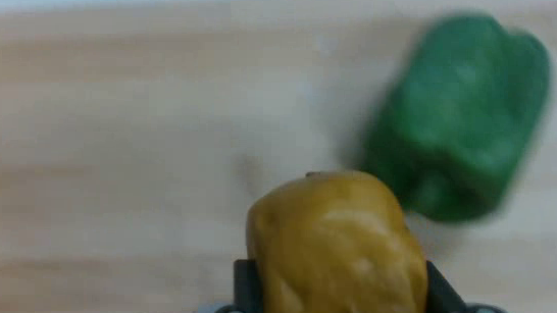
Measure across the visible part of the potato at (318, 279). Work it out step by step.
Actual size ≈ 4.1 cm
Endpoints: (260, 279), (426, 279)
Size in the image = 426 - 260 = 166 px
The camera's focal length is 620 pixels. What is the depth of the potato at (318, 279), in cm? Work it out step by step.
Depth = focal length × actual size / size in the image = 620 × 4.1 / 166 = 15.3 cm
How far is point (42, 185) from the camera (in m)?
0.316
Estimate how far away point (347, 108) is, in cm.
31.9
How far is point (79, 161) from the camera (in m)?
0.319
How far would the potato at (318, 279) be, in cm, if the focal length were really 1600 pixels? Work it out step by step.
Depth = focal length × actual size / size in the image = 1600 × 4.1 / 166 = 39.5 cm
